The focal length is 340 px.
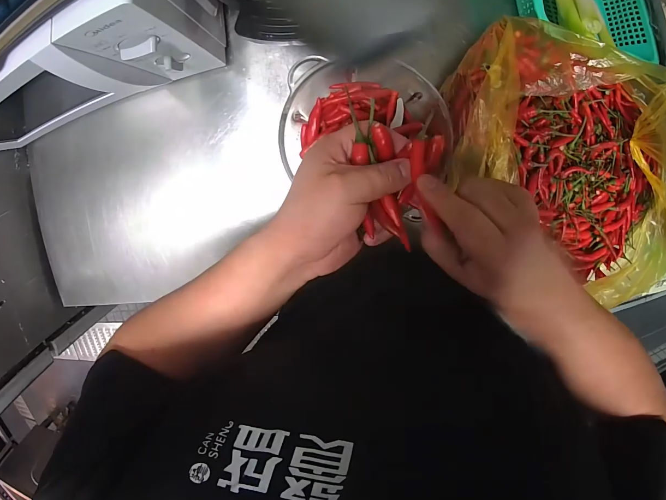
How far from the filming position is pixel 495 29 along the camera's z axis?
285mm

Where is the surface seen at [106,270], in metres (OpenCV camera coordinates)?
(-0.380, 0.031, 0.470)

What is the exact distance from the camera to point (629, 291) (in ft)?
1.116

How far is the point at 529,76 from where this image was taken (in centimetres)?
28.8

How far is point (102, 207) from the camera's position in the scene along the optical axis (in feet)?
1.452

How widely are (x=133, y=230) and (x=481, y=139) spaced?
487 mm

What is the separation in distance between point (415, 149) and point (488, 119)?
132 millimetres

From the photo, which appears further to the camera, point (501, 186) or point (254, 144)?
point (254, 144)

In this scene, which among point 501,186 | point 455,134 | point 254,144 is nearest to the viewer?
point 501,186

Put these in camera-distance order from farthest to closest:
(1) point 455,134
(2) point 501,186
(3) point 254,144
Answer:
(3) point 254,144
(1) point 455,134
(2) point 501,186

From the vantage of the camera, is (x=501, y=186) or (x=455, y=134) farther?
(x=455, y=134)

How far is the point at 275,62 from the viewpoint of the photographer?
1.277 ft

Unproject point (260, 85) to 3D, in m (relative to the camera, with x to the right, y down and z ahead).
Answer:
(-0.094, -0.219, 0.398)

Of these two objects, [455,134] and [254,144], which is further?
[254,144]

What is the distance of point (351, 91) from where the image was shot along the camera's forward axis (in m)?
0.347

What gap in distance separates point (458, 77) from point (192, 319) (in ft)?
1.189

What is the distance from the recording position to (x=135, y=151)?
0.423m

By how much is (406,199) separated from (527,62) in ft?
0.808

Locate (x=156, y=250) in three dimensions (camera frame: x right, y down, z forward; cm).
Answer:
(-27.3, -0.1, 46.7)

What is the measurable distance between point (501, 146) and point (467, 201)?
145mm

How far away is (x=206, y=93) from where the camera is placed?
40.4 cm

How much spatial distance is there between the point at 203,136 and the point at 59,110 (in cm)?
26.3

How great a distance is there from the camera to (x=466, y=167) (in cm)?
29.9
